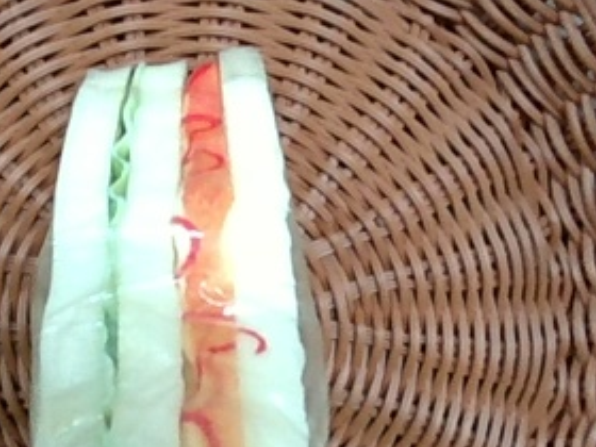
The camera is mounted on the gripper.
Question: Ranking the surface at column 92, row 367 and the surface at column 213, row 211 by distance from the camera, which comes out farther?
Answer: The surface at column 213, row 211

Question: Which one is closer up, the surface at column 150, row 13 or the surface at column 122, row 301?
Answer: The surface at column 122, row 301

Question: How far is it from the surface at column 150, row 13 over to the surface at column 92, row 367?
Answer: About 4.4 inches

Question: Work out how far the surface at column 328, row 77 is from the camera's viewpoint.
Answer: About 9.2 inches

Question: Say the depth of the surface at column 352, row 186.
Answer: About 9.2 inches

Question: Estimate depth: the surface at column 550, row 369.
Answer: About 9.7 inches

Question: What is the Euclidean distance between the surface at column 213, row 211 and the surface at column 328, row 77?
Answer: About 3.0 inches

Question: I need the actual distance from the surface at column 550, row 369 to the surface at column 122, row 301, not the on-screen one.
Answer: About 5.6 inches

